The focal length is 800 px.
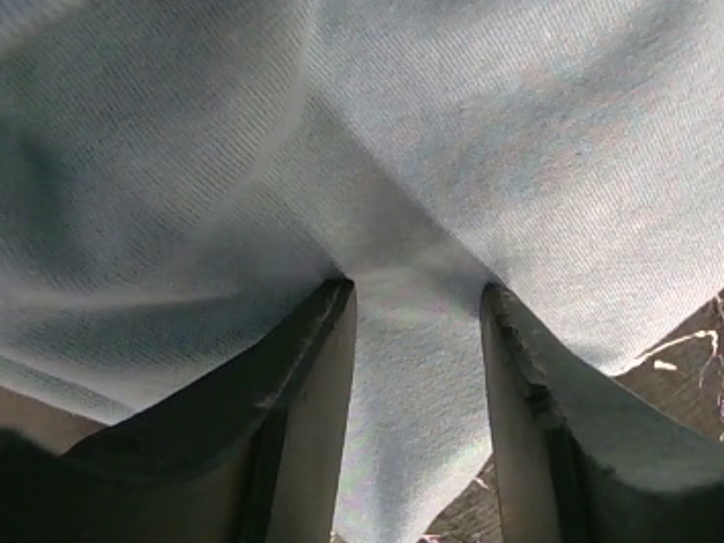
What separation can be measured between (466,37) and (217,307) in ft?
0.191

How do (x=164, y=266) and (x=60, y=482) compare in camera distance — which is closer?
(x=60, y=482)

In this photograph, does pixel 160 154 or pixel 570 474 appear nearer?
pixel 570 474

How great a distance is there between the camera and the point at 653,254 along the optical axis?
0.142m

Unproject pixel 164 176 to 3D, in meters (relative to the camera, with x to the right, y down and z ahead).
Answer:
(-0.026, -0.013, 0.107)

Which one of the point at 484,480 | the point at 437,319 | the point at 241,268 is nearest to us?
the point at 241,268

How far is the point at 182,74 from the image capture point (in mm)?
99

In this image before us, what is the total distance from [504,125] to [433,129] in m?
0.011

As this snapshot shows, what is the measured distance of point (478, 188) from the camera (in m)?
0.128

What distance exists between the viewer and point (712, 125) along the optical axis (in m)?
0.125

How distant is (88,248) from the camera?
0.358ft

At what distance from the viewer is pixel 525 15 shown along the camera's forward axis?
10.8 cm

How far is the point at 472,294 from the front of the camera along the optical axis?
5.71 inches

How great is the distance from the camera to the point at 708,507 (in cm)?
3.8

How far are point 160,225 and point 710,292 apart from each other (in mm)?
106

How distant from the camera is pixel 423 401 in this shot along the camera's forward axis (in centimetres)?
16.0

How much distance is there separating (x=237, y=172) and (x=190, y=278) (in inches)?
0.82

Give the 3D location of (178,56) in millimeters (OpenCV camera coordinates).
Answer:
(-23, -27, 98)

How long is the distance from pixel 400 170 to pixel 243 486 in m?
0.068

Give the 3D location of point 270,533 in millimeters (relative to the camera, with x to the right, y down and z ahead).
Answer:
(-8, 23, 73)

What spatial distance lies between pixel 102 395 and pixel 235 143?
0.169 feet

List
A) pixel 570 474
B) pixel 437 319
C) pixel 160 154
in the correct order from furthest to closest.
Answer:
pixel 437 319
pixel 160 154
pixel 570 474

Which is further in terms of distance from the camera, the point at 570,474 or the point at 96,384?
the point at 96,384
